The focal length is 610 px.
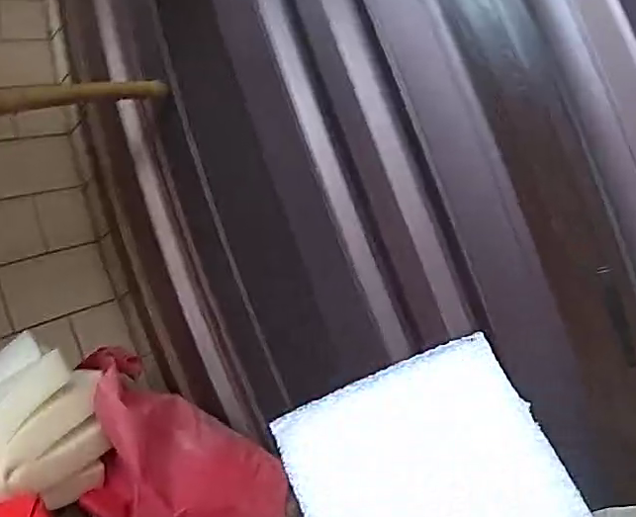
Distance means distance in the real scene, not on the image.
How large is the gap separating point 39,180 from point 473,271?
3.128 ft

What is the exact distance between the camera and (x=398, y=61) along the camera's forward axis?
3.400 feet

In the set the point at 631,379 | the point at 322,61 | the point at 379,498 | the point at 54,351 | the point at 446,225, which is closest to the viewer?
the point at 379,498

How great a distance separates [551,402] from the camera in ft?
3.11

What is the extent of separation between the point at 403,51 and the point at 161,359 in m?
0.72

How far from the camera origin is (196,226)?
1.12m

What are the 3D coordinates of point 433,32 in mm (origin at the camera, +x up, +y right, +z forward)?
(390, 171, 980)

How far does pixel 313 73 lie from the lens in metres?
1.15

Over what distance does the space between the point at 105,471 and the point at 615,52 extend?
1.04m

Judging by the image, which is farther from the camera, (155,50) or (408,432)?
(155,50)

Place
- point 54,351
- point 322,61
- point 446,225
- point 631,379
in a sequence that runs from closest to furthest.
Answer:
point 631,379 → point 54,351 → point 446,225 → point 322,61

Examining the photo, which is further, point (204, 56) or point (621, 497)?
point (204, 56)

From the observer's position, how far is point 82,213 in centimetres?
132.4

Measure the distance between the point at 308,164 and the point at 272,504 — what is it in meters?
0.63

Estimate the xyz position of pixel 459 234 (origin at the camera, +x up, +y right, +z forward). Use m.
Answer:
(0.042, 0.235, 1.011)

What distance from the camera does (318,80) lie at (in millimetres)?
1145

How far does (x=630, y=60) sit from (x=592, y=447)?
647 millimetres

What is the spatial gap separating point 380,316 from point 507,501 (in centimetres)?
104.5

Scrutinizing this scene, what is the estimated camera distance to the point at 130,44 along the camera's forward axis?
3.845ft

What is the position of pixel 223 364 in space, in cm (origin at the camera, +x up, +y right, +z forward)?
(-18.8, -18.1, 112.4)

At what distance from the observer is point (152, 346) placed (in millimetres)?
1194

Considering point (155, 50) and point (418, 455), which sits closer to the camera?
point (418, 455)

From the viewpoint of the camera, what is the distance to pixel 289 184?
1.22m
